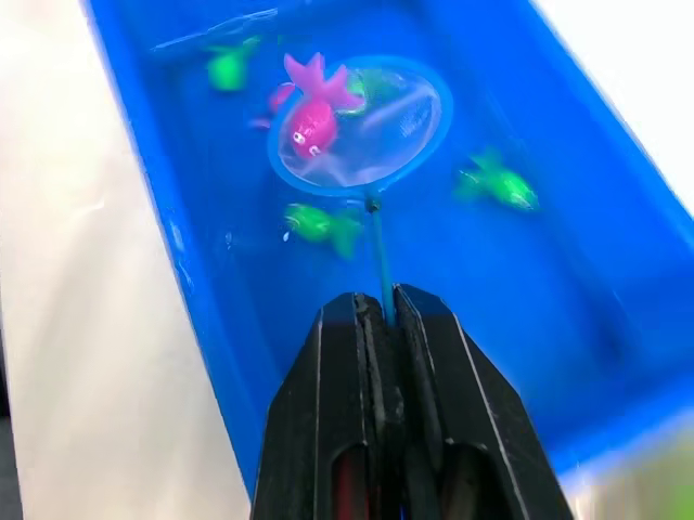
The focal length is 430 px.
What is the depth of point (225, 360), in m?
0.135
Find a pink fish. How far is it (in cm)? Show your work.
Location: (310, 108)
Endpoints: (301, 105), (363, 101)
Size in pixels = sqrt((363 - 301)^2 + (105 - 101)^2) = 62 px
Real size: about 2.8 cm
Distance from the camera = focal length * real size / size in pixels = 430 * 2.8 / 62 = 19.4 cm
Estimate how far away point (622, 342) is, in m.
0.185
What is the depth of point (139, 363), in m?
0.210
